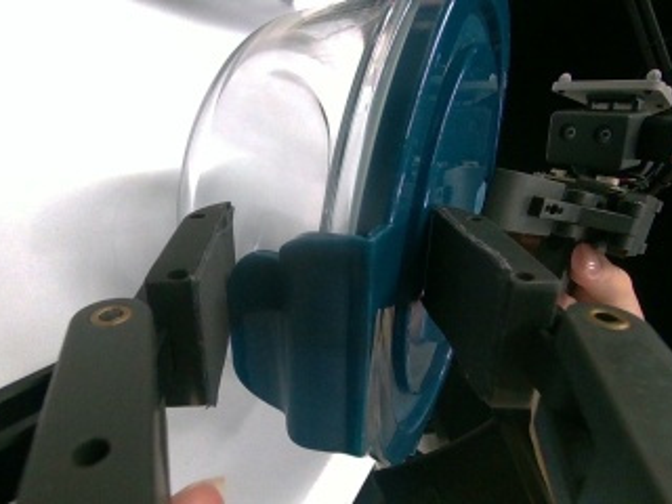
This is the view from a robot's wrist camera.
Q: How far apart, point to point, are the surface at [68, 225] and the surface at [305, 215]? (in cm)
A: 8.0 cm
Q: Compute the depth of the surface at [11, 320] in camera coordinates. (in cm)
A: 11.4 cm
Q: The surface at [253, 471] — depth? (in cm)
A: 17.0 cm
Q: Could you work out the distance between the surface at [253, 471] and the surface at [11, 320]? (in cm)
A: 10.2 cm
